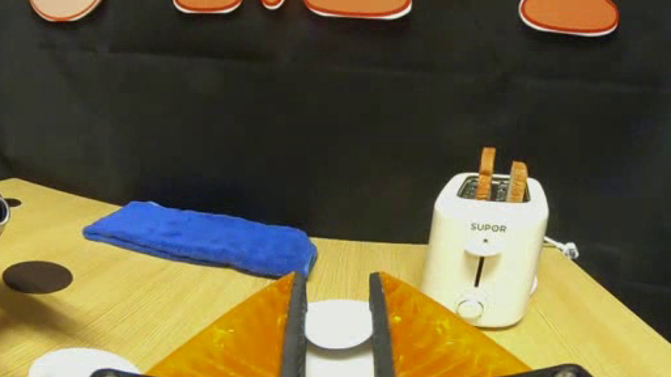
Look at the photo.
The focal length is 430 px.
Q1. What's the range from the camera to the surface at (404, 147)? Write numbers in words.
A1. sixty-one centimetres

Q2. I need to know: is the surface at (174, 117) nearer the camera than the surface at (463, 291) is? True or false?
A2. false

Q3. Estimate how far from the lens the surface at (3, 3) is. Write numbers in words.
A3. sixty-eight centimetres

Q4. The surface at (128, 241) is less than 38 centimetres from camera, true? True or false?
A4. false

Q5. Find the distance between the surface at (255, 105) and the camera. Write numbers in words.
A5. sixty-three centimetres

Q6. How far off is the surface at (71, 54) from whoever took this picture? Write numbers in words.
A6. sixty-seven centimetres

